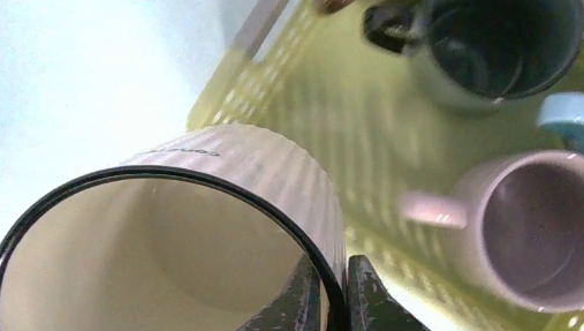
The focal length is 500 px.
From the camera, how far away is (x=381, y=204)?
0.358 m

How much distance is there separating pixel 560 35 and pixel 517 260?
0.153 m

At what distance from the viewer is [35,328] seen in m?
0.134

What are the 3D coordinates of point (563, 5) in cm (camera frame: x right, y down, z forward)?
(15.6, -9.2, 27.8)

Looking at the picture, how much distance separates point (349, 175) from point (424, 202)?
0.286ft

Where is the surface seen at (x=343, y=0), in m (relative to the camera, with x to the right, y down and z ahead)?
(0.033, -0.101, 0.314)

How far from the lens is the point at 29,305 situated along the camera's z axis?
13.3 centimetres

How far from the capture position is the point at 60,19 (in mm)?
404

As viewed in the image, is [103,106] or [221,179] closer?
[221,179]

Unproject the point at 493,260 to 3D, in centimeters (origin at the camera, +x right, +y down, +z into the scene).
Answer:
(14.4, 6.7, 33.7)

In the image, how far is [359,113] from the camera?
366 mm

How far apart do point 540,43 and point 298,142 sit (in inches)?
6.94

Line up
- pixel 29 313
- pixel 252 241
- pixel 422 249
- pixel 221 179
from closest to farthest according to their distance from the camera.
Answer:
pixel 221 179 < pixel 29 313 < pixel 252 241 < pixel 422 249

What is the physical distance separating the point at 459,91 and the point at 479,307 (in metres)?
0.153

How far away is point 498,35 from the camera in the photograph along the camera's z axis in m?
0.350

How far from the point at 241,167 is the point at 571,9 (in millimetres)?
244

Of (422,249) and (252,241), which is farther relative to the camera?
(422,249)

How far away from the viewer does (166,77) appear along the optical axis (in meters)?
0.389

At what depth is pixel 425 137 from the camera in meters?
0.358

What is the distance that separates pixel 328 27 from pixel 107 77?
0.172 metres

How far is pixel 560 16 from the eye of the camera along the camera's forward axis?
28.3cm

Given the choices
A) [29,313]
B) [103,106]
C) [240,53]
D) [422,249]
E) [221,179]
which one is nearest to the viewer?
[221,179]

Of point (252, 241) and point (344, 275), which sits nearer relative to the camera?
point (344, 275)
